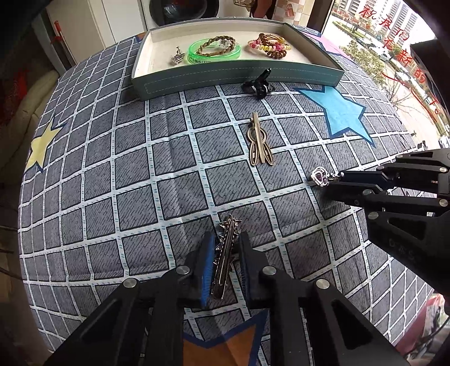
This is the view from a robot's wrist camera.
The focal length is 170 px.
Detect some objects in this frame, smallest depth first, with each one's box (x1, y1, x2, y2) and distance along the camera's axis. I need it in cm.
- bronze hair clip: [211, 214, 241, 299]; 11.9 cm
- bronze hair clip: [247, 112, 274, 166]; 15.1 cm
- black claw hair clip: [242, 68, 275, 100]; 16.4 cm
- green plastic bracelet: [187, 39, 241, 64]; 18.3 cm

